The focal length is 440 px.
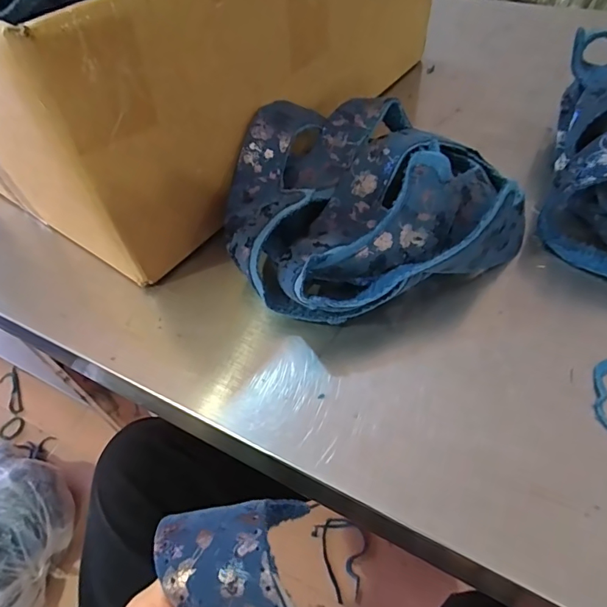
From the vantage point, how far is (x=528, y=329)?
0.33 metres

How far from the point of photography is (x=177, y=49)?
11.50 inches

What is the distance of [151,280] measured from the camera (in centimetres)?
37.7

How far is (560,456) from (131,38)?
1.194 ft

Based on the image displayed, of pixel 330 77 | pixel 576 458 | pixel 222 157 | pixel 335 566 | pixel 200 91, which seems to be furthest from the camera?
pixel 335 566

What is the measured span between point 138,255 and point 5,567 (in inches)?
35.31

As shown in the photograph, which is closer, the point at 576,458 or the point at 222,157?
the point at 576,458

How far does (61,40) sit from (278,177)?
0.18m

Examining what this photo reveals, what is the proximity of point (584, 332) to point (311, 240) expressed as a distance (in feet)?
0.70

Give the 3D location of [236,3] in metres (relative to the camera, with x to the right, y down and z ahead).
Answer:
(-0.048, -0.213, 0.315)

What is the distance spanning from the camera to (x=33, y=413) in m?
1.26

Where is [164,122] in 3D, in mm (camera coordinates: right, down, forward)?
(-98, -128, 313)

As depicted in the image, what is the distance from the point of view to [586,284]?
35.4cm

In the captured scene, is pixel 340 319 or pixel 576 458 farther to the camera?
pixel 340 319

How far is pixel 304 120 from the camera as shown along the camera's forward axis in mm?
402

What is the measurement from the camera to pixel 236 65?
0.34 m

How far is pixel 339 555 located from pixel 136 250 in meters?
0.90

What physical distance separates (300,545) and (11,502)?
61.8 centimetres

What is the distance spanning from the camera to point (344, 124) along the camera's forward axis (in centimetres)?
41.6

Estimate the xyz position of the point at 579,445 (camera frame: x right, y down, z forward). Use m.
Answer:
(0.171, 0.088, 0.274)

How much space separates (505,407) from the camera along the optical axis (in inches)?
11.73

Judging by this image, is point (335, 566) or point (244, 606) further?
point (335, 566)

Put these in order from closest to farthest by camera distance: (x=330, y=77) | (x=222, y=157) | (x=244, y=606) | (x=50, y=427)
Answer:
(x=244, y=606), (x=222, y=157), (x=330, y=77), (x=50, y=427)
